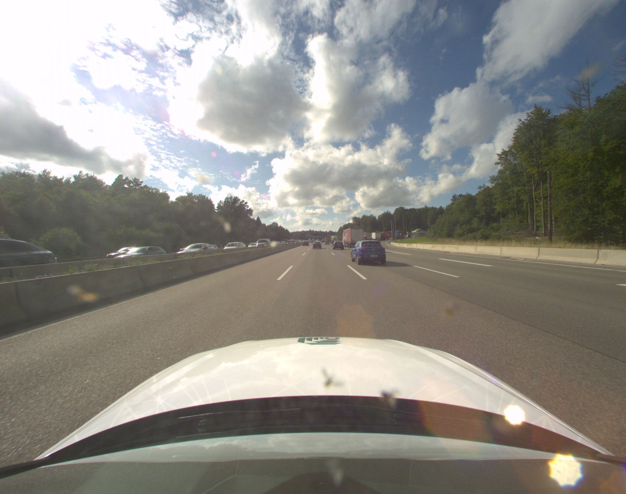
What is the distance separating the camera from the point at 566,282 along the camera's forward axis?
845 centimetres

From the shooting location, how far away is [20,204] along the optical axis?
143 feet

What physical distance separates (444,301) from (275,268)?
32.0ft

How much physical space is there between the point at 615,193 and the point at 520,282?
36849mm

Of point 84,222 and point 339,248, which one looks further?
point 84,222

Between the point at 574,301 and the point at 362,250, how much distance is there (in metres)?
9.32

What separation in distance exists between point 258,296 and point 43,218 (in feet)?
181

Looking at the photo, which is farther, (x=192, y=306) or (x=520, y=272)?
(x=520, y=272)

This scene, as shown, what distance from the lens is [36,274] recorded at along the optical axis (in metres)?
6.80

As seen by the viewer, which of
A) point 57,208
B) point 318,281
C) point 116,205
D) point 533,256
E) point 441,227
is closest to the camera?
point 318,281

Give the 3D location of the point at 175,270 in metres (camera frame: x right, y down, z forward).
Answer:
(-5.83, 0.99, 11.01)

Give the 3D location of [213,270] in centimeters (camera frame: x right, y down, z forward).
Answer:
(-557, 126, 1442)

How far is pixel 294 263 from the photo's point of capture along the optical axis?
17.5m

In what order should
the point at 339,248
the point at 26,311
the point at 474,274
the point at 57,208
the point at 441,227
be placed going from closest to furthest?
the point at 26,311, the point at 474,274, the point at 339,248, the point at 57,208, the point at 441,227

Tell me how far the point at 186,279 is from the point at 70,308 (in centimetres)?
472

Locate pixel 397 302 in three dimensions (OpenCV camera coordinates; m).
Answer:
(2.04, 1.33, 6.25)

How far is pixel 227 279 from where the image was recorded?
10.9m

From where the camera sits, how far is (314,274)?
38.6 feet

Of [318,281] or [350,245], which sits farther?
[350,245]

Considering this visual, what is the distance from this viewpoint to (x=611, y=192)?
2991cm

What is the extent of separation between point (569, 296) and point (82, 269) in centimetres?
1371

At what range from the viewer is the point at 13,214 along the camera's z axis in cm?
3908

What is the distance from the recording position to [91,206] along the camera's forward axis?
2047 inches
